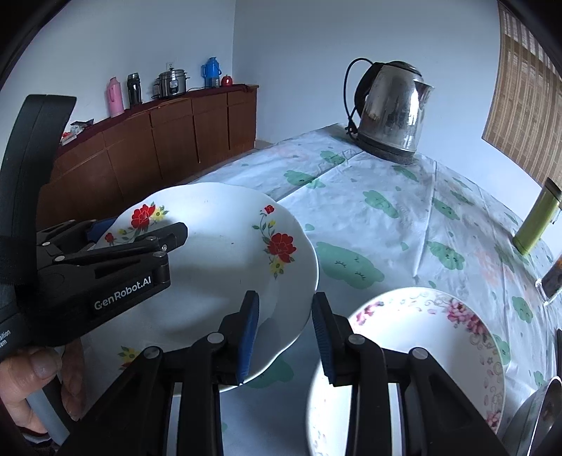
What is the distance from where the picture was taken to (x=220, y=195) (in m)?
0.180

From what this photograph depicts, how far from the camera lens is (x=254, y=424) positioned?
10.2cm

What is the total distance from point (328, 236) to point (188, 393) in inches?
8.08

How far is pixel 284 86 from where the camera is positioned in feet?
5.568

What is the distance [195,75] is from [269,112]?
924 mm

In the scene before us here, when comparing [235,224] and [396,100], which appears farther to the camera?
[396,100]

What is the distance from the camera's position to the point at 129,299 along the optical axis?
0.258 ft

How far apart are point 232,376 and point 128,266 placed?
0.232 ft

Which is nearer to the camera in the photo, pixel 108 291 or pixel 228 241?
pixel 108 291

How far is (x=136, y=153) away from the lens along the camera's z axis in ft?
4.169

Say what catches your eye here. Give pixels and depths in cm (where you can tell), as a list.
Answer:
- metal bowl (541,414)
- steel kettle (390,112): 37.8 cm
- green tumbler (537,217)

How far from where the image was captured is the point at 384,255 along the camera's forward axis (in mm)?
217

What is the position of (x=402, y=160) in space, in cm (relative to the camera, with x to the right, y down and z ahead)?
(27.6, -18.8, 42.0)

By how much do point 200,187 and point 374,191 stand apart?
257 mm

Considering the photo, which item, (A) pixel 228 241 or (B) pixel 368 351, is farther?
(A) pixel 228 241

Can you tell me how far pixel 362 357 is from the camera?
6.5cm

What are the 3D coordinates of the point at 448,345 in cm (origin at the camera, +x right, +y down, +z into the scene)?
(14.6, 9.2, 13.2)

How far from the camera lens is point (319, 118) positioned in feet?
5.652
